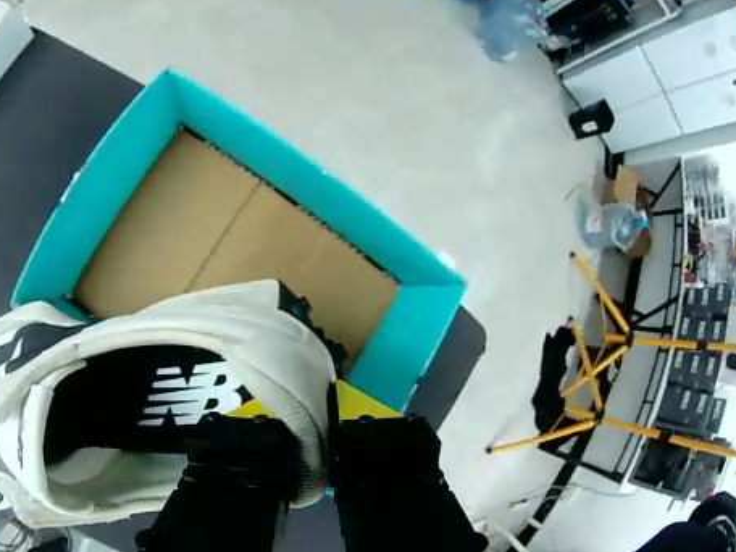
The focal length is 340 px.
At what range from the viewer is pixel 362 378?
45.0 centimetres

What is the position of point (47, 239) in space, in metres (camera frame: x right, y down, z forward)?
(-0.289, -0.030, 0.208)

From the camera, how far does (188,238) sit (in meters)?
0.39

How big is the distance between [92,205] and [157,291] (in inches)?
5.71

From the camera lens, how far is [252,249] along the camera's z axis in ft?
1.41

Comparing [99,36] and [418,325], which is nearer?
[418,325]

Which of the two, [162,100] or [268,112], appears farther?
[268,112]

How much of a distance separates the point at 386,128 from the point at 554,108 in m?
1.52

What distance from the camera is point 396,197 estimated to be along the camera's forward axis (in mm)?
1430

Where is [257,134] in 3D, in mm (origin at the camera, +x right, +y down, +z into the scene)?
(-106, -140, 304)

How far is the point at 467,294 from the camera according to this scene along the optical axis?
1.60 metres

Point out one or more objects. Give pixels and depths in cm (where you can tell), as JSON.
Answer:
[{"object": "shoebox", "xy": [402, 318], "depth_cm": 45.8}, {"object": "shoe", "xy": [186, 318]}]

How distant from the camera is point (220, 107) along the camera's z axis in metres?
0.28

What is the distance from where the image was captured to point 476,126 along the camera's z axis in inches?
64.60

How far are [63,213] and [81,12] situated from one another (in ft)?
5.40

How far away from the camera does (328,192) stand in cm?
35.1

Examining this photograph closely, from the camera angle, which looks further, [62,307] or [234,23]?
[234,23]

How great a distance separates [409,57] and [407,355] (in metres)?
1.61
